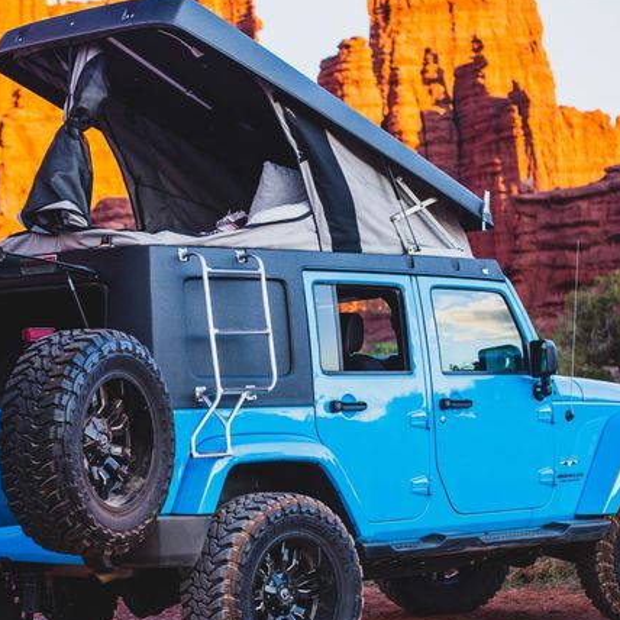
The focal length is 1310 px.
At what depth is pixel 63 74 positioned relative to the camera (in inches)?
299

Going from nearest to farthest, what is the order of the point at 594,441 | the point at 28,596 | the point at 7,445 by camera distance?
the point at 7,445, the point at 28,596, the point at 594,441

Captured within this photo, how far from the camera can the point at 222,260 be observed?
639cm

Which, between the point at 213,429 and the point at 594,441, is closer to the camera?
the point at 213,429

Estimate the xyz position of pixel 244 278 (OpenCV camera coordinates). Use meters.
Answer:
(-0.33, -0.15, 6.48)

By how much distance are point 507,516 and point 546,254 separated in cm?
5180

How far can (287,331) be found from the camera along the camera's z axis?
21.7ft

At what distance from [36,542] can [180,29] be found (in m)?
2.61

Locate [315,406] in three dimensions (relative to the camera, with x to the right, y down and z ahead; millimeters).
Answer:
(25, 477, 6537)

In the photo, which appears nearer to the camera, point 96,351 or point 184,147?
point 96,351

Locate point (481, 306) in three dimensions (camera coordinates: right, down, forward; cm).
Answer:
(100, -2, 764)

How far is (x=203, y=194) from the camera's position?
333 inches

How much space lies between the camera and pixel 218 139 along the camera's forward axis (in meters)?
8.15

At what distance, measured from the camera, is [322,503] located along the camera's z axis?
6.52 meters

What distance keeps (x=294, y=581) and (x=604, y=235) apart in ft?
165

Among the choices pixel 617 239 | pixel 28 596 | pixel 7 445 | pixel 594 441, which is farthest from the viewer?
pixel 617 239

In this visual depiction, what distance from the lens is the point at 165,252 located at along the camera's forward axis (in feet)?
20.1

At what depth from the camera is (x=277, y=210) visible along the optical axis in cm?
698

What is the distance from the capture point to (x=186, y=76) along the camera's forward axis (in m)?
7.49

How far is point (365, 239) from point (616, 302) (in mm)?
27027

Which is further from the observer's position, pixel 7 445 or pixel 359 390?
pixel 359 390

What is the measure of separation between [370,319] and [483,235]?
54.3 meters

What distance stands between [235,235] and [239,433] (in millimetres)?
1097
